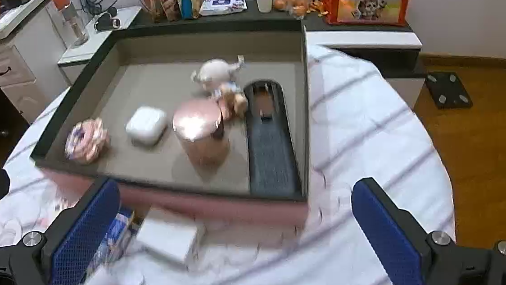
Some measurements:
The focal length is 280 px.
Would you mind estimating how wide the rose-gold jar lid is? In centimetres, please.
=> 4.5 cm
